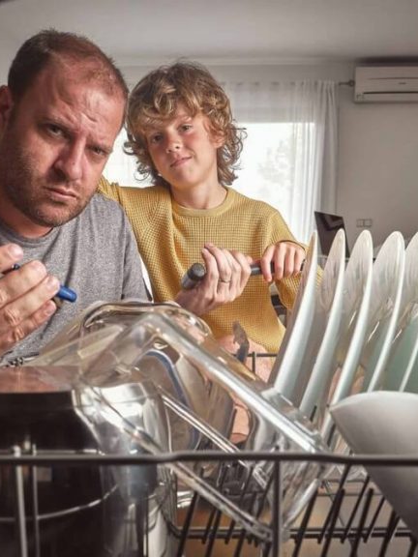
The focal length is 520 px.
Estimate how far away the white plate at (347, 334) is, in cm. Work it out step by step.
Opposite edges: (358, 236), (329, 438)
True span ≈ 13.9 cm
Span in the image = sqrt((358 - 329)^2 + (438 - 236)^2) = 204 px
Depth = focal length * true span / span in the image = 520 * 13.9 / 204 = 35.4 cm
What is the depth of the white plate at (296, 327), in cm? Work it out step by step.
Opposite edges: (316, 235), (273, 388)
True span ≈ 11.2 cm
Span in the image = sqrt((316 - 273)^2 + (388 - 235)^2) = 159 px
Depth = focal length * true span / span in the image = 520 * 11.2 / 159 = 36.6 cm
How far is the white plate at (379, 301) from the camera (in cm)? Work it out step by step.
Opposite edges: (395, 231), (370, 389)
True span ≈ 11.8 cm
Span in the image = sqrt((395 - 370)^2 + (389 - 231)^2) = 160 px
Depth = focal length * true span / span in the image = 520 * 11.8 / 160 = 38.4 cm
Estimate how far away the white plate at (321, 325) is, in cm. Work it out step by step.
Opposite edges: (344, 232), (307, 419)
True span ≈ 12.9 cm
Span in the image = sqrt((344 - 307)^2 + (419 - 232)^2) = 191 px
Depth = focal length * true span / span in the image = 520 * 12.9 / 191 = 35.1 cm
